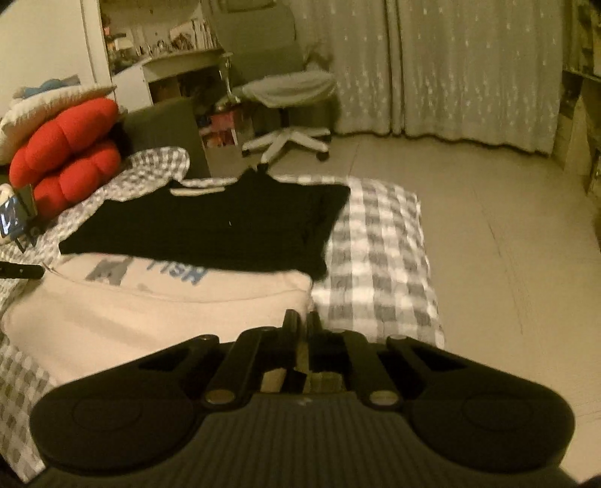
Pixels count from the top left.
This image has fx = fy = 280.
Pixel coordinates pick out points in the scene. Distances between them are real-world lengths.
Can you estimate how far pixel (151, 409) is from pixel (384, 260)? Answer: 22.2 centimetres
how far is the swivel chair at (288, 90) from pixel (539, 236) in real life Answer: 122.6 centimetres
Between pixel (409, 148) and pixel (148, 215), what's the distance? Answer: 149.7 centimetres
